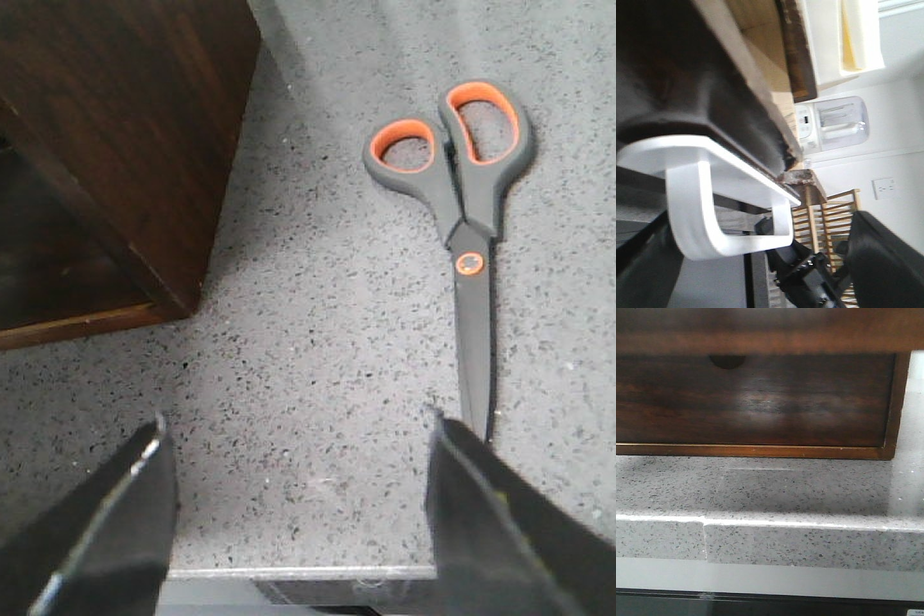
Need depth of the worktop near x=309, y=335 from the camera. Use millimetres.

237 mm

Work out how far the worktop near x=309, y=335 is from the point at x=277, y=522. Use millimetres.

69 mm

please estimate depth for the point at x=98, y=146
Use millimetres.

211 mm

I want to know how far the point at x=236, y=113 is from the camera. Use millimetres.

325 mm

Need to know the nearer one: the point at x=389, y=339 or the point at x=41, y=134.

the point at x=41, y=134

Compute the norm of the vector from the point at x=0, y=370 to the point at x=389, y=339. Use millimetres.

185 mm

